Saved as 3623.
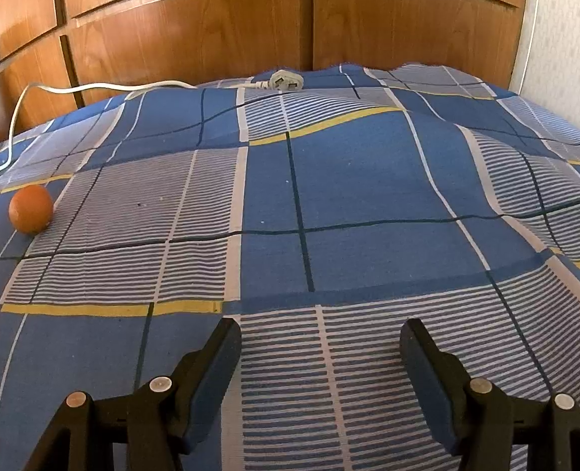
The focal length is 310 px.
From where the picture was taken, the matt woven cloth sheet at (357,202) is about 18.2 centimetres away.
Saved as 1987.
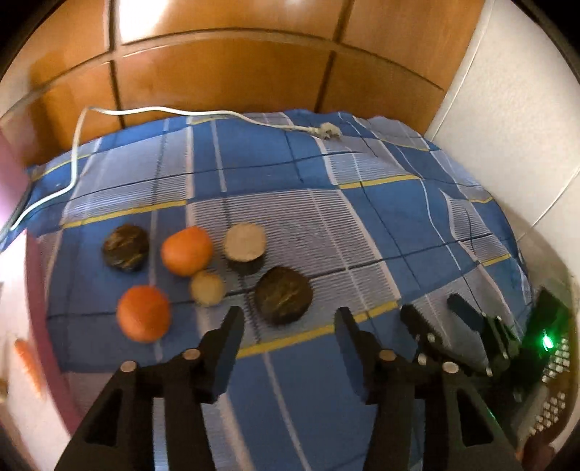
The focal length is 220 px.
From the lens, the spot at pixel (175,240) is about 14.7 centimetres away.
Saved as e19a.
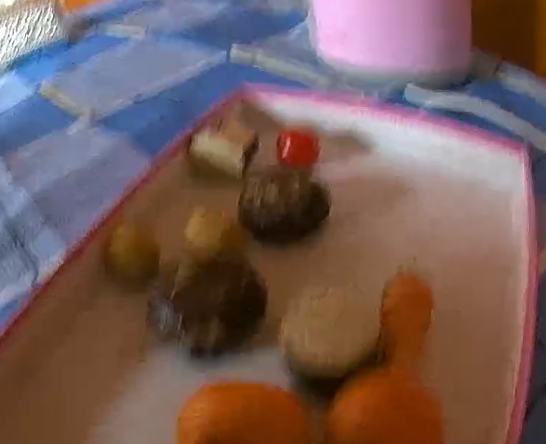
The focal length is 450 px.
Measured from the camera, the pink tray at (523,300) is 15.6 centimetres away.
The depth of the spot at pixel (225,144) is 24.0 centimetres.
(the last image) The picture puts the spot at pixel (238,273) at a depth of 17.2 centimetres.
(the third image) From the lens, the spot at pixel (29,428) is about 14.5 centimetres away.
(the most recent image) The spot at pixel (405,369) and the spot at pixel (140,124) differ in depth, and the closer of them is the spot at pixel (405,369).
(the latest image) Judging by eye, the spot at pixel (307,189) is 20.9 centimetres from the camera.
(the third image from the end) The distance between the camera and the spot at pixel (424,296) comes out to 13.0 centimetres.
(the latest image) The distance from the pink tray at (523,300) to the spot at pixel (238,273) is 11.3 centimetres.
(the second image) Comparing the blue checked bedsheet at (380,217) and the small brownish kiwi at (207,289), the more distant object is the blue checked bedsheet.
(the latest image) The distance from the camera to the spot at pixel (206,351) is 15.8 centimetres.
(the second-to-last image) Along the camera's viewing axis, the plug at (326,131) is 30.0 centimetres out.
